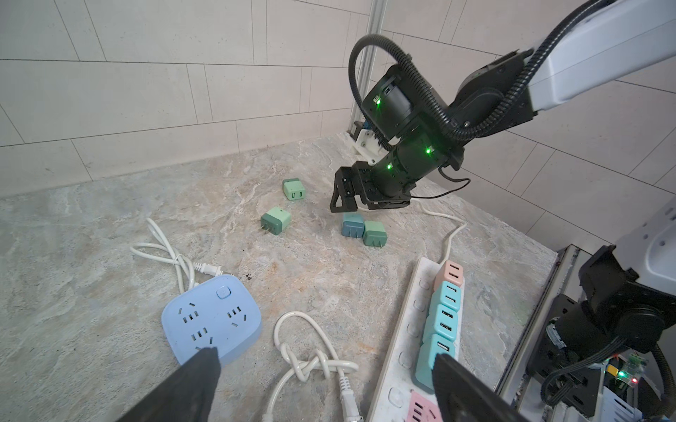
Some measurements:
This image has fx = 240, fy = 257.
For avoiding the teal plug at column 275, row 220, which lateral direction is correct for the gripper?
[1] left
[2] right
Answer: 2
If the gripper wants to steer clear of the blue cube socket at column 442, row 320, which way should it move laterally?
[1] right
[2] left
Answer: 2
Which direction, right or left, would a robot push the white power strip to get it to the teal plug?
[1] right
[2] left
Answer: 2
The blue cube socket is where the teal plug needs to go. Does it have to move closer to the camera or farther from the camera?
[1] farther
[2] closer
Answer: 2
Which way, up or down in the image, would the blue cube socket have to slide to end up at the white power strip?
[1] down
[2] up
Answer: 1
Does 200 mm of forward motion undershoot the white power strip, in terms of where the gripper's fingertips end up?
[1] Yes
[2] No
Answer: 2
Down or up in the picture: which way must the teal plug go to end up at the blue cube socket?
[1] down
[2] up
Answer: 1
